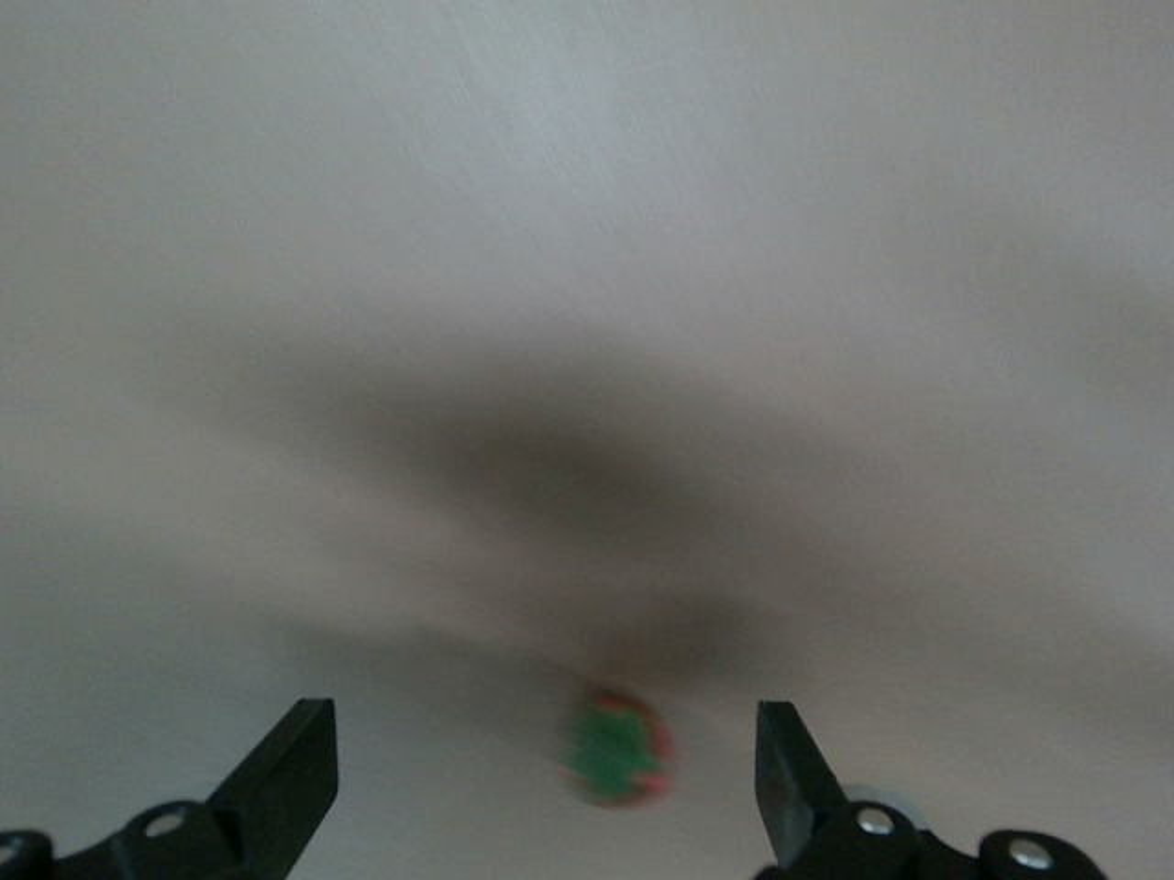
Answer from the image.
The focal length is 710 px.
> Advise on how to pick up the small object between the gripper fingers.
Grip it gently, without squeezing hard.
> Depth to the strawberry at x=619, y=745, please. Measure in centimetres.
Approx. 22.5 centimeters
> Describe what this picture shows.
A small, blurry red and green object that looks like a strawberry sits on a plain greyish surface between the two black fingers of a gripper.
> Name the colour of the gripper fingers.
Black.
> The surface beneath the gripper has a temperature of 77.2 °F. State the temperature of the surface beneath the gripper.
The surface beneath the gripper is at 77.2 °F.
